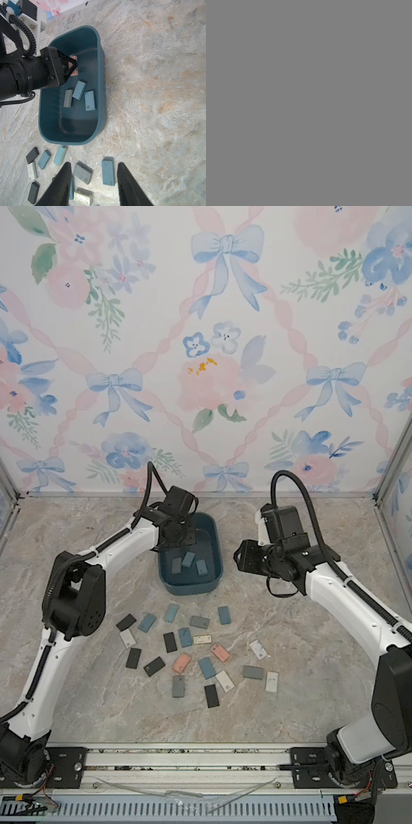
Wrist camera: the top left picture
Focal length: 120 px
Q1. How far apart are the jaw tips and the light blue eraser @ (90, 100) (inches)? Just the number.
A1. 7.8

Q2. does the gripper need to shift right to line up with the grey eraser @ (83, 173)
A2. Nope

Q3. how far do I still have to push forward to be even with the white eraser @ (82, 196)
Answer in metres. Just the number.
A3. 0.080

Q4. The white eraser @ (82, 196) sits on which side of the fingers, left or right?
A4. left

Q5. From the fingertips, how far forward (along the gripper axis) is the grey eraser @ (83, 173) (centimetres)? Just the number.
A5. 10.8

